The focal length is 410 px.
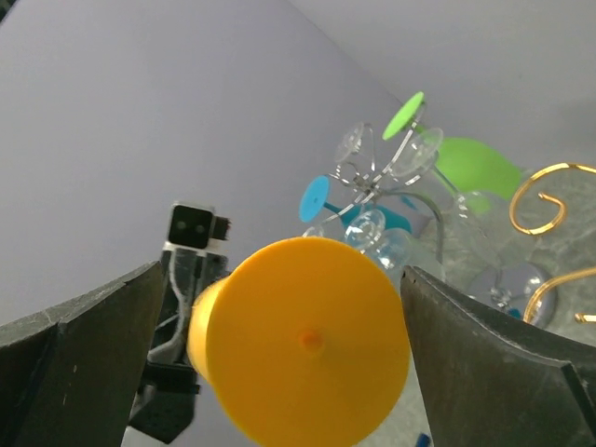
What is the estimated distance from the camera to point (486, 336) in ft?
0.269

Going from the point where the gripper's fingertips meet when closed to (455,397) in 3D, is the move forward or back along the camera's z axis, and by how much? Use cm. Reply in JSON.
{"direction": "back", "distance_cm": 5.3}

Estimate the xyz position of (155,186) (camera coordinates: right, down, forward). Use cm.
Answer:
(-26.5, -6.9, 75.2)

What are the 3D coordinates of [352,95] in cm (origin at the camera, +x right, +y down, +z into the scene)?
(11.5, -27.2, 85.8)

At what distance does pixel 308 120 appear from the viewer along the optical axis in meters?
0.832

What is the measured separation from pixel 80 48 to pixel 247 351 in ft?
2.440

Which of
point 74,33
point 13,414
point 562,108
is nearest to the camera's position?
point 13,414

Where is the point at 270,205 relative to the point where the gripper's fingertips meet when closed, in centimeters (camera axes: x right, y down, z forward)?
(-5.0, -5.5, 67.8)

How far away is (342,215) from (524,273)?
315 millimetres

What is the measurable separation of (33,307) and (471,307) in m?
0.808

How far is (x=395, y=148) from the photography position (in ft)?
1.744

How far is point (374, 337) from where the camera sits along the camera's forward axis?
5.42 inches

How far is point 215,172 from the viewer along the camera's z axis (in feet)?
2.571

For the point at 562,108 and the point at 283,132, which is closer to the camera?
the point at 562,108

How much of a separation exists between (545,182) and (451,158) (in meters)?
0.320

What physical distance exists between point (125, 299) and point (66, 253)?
2.319 ft

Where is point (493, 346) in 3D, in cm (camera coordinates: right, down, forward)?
(3.8, 2.4, 7.9)

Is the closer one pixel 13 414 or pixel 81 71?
pixel 13 414

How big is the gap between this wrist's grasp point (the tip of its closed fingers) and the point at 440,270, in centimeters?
37.1

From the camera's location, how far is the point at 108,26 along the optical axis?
0.695m

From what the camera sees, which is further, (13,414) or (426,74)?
(426,74)

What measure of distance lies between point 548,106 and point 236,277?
2.155 ft

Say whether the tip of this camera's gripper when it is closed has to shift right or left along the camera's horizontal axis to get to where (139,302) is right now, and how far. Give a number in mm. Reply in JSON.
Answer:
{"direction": "left", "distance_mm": 43}

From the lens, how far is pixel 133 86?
2.363 ft

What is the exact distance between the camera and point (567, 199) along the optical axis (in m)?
0.665

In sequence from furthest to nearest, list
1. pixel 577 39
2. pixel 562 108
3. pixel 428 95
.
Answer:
pixel 428 95 → pixel 562 108 → pixel 577 39

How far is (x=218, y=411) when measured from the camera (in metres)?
0.855
